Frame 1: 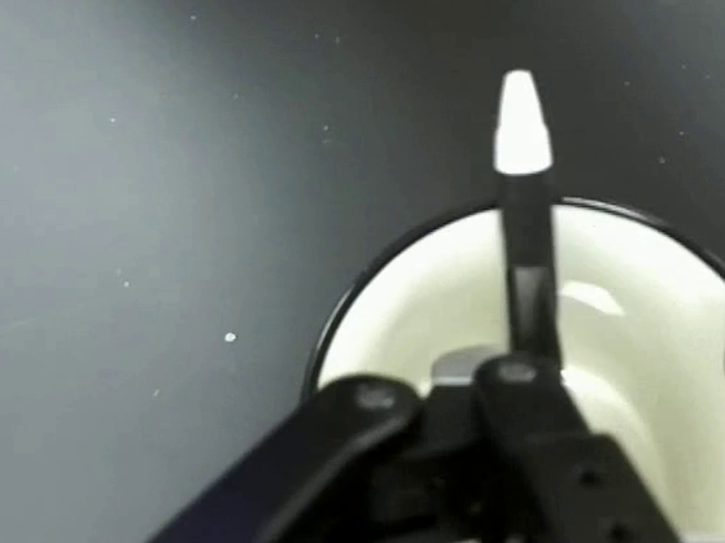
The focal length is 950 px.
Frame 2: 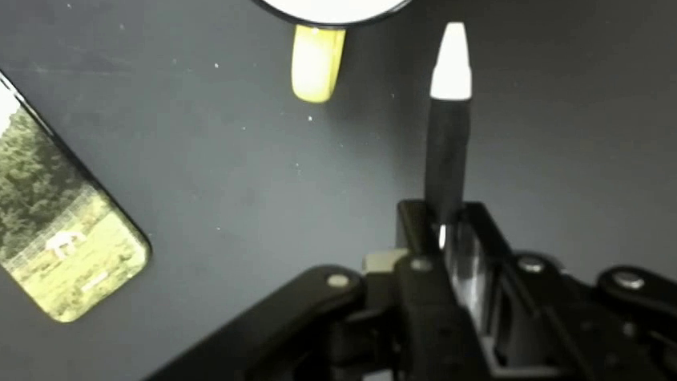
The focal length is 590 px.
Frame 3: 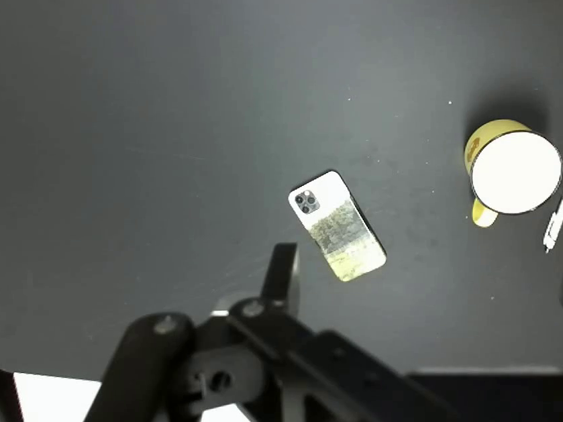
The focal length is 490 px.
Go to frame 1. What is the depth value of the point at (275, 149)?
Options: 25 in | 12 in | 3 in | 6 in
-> 12 in
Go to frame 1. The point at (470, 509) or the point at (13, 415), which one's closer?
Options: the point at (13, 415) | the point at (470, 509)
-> the point at (470, 509)
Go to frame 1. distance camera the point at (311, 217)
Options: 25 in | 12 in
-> 12 in
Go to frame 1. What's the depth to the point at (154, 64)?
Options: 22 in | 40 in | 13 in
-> 13 in
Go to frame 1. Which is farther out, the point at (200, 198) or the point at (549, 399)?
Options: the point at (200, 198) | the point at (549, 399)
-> the point at (200, 198)
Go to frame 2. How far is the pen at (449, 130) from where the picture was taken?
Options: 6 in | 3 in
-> 6 in
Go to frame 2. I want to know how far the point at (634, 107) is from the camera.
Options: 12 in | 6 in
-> 12 in
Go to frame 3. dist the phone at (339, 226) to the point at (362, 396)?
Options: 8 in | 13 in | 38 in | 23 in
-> 23 in
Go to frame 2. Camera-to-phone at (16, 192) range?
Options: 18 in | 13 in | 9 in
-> 13 in
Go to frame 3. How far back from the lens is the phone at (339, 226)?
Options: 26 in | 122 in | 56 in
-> 26 in
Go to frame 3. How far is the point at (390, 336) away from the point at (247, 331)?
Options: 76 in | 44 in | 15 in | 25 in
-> 25 in
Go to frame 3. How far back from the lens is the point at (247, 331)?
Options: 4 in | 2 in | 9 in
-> 4 in
